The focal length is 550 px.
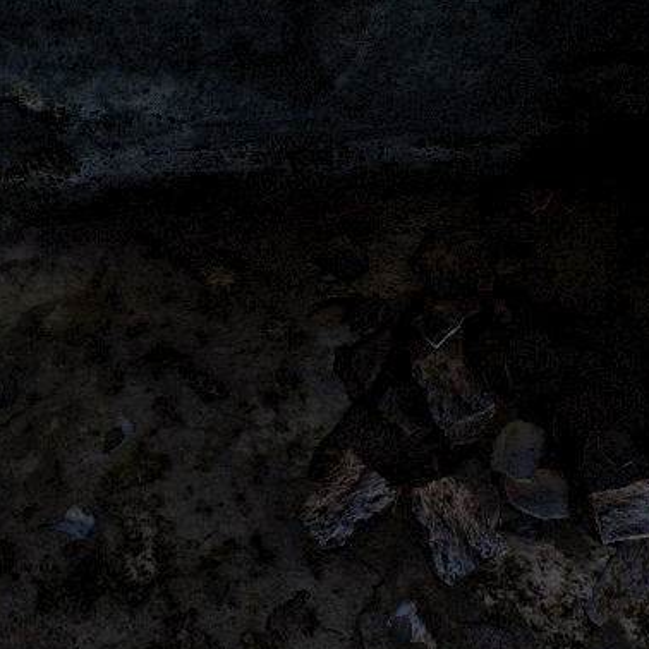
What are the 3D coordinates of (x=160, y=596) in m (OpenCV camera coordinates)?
(-0.63, 1.05, 2.30)

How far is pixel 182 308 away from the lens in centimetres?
312

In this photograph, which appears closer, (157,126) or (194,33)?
(194,33)

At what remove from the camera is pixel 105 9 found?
2.51m

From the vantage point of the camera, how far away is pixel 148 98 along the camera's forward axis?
2880 millimetres

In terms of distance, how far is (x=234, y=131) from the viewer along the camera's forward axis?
9.94ft

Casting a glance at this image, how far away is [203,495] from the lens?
250 centimetres

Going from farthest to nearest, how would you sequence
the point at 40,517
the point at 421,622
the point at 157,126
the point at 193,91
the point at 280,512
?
1. the point at 157,126
2. the point at 193,91
3. the point at 40,517
4. the point at 280,512
5. the point at 421,622

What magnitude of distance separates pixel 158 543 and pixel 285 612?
61 cm

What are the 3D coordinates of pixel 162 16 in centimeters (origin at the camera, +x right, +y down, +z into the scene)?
(-74, -143, 252)

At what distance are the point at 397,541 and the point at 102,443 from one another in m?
1.44

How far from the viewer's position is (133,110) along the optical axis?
2942 mm

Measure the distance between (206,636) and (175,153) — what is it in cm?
239

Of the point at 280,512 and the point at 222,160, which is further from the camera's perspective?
the point at 222,160

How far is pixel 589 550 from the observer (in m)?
2.12

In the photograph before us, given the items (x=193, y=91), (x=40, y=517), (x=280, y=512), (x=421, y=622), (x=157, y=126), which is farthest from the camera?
(x=157, y=126)

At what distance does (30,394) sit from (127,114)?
153 cm

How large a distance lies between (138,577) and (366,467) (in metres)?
1.01

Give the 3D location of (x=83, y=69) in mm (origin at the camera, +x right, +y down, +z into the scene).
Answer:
(-1190, -1278, 2757)

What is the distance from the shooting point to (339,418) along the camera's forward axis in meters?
2.60

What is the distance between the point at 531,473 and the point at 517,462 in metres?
0.07

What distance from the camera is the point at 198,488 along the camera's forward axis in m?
2.52

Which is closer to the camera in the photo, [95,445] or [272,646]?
[272,646]
